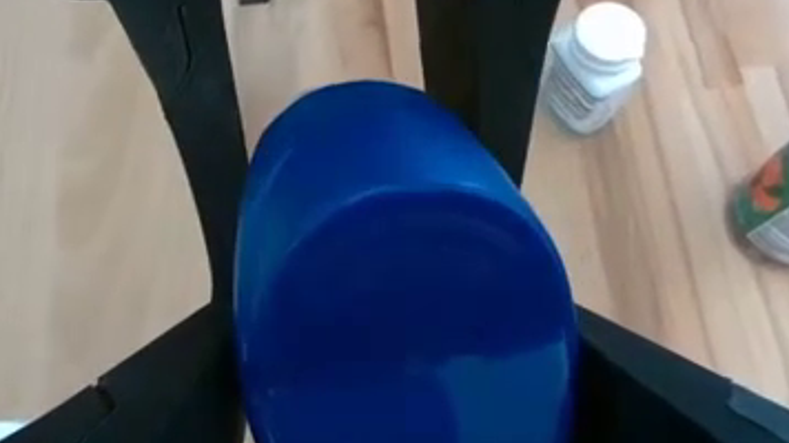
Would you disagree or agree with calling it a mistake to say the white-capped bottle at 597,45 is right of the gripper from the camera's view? Disagree
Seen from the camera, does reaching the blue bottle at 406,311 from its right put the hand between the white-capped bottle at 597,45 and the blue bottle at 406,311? Yes
